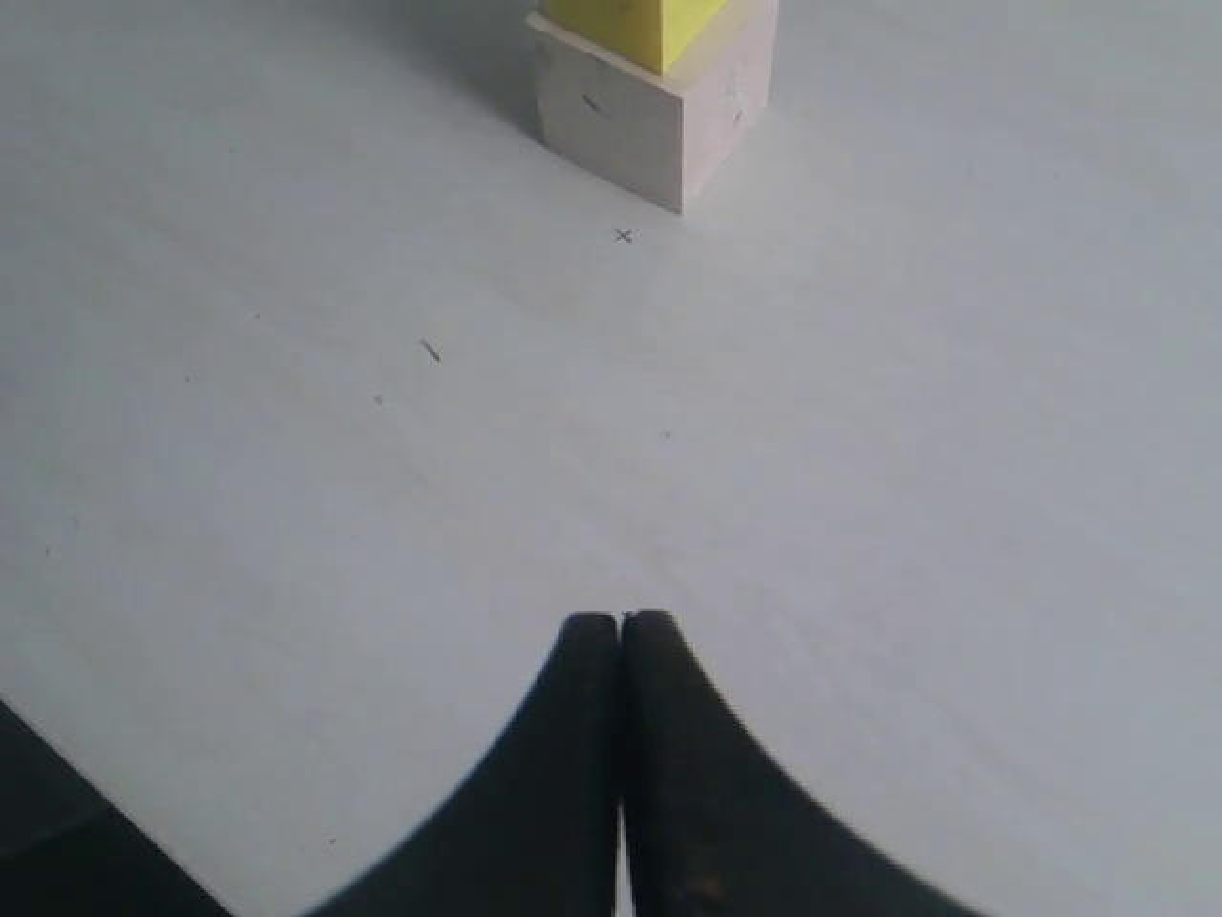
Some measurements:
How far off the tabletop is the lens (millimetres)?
374
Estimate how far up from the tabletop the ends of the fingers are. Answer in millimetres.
251
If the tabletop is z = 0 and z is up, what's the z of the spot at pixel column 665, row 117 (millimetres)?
63
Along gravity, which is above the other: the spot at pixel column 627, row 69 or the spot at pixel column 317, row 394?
spot at pixel column 627, row 69
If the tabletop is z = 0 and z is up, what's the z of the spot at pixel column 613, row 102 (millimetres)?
56
